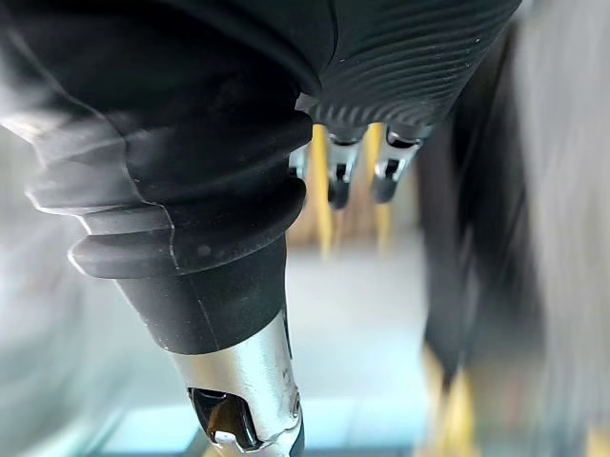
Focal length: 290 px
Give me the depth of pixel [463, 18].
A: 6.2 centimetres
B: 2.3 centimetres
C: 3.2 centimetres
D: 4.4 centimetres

A

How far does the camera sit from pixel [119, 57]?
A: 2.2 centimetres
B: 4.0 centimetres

B

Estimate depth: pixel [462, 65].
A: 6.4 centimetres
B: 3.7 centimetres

A

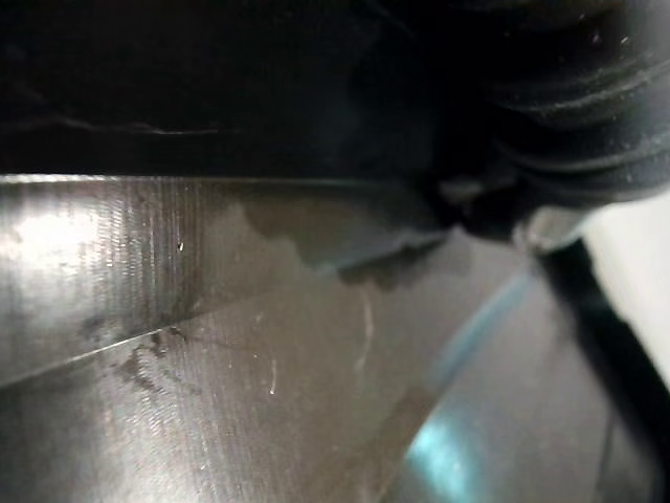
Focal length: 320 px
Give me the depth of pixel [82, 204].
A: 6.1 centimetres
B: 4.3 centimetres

B

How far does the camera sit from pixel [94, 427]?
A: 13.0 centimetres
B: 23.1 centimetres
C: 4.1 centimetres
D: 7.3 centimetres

C

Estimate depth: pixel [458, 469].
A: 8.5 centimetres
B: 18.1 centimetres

A

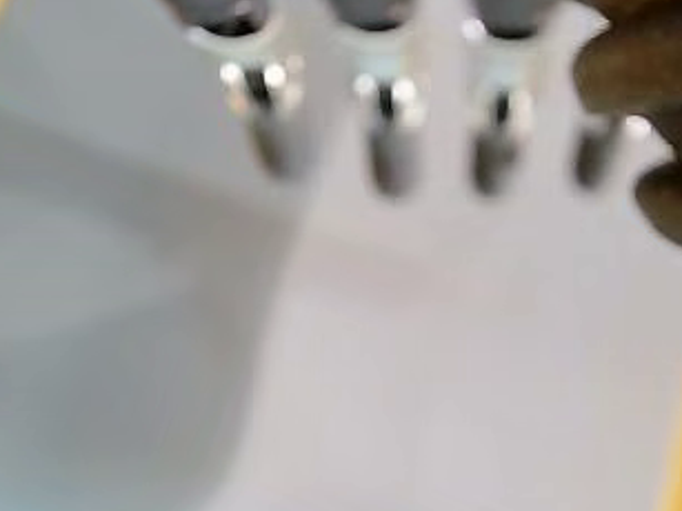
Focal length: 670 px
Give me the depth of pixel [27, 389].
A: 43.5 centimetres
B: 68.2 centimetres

B

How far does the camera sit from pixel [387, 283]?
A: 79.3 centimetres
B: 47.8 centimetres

A

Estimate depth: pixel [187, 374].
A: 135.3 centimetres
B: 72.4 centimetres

B

